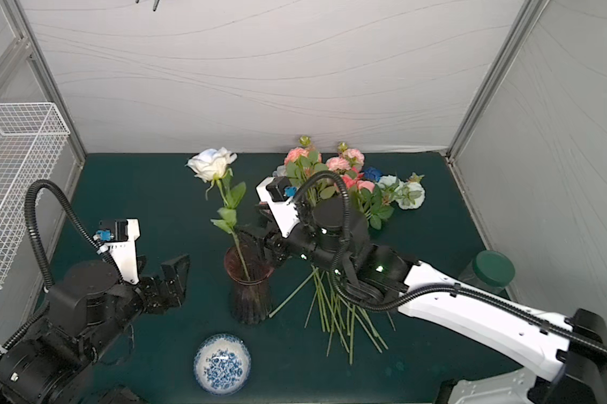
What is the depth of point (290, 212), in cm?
60.6
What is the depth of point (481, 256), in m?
0.89
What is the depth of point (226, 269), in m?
0.74
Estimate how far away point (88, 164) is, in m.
1.25
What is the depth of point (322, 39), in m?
0.98
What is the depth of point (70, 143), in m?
1.21
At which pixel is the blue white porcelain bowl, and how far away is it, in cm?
(223, 362), 83.1 cm
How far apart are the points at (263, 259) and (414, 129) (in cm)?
81.3
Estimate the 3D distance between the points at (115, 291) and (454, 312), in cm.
40.6
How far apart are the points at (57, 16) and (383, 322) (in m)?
1.05
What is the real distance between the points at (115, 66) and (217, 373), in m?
0.80
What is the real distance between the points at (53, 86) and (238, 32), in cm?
52.9
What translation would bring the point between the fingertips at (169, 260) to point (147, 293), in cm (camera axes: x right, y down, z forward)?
-1.0, 2.8, -9.8
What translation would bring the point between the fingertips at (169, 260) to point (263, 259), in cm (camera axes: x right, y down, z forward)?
15.7, -0.4, -1.1
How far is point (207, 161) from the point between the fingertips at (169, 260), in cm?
18.0
